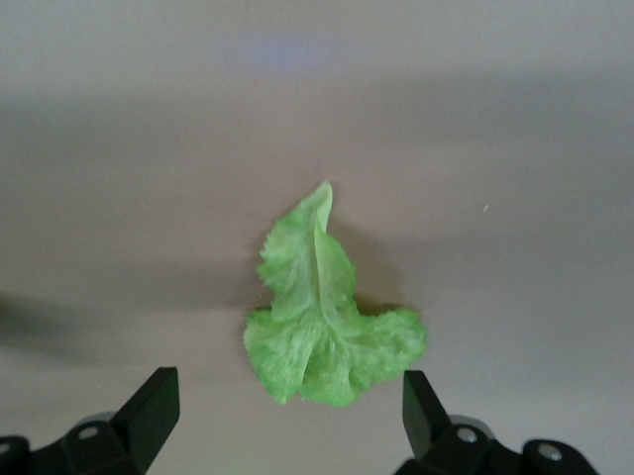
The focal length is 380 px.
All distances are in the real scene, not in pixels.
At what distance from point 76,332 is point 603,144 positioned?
349 mm

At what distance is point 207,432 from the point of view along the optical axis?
1.036 feet

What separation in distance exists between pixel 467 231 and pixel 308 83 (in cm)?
12.8

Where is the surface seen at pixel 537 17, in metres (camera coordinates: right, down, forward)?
(0.104, -0.106, 0.182)

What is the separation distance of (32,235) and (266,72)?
16.8cm

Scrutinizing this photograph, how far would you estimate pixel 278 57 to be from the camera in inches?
7.29

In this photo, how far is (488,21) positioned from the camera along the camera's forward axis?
0.182 metres

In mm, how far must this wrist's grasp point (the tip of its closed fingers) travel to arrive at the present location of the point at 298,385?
104

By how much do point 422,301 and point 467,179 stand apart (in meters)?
0.088

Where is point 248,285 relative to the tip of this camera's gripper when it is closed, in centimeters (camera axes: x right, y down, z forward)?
(-3.5, -3.0, 8.4)

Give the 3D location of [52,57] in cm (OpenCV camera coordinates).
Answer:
(-12.7, -8.6, 18.1)

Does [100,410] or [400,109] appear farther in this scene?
[100,410]

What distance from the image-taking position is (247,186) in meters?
0.216

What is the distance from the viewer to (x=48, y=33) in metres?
0.176

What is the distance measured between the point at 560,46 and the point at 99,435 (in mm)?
249

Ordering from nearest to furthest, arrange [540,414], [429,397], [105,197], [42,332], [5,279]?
1. [429,397]
2. [105,197]
3. [5,279]
4. [42,332]
5. [540,414]

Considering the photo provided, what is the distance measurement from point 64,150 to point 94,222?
0.139ft

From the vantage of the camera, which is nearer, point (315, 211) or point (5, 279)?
point (315, 211)

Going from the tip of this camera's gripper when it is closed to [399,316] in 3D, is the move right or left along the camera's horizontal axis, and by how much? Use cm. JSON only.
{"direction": "right", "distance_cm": 5.9}

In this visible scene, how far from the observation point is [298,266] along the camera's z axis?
0.230 metres

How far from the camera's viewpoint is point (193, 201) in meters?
0.218

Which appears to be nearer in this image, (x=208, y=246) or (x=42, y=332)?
(x=208, y=246)

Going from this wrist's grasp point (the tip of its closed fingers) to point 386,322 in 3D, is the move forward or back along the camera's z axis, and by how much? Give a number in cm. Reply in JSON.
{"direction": "forward", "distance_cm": 6.2}

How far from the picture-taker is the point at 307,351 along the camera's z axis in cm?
25.1

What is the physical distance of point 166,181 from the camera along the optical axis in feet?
0.696

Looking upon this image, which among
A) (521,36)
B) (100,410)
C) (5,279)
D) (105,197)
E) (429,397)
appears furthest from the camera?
(100,410)

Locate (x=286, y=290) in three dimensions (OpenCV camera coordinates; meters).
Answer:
(-0.020, 0.032, 0.236)
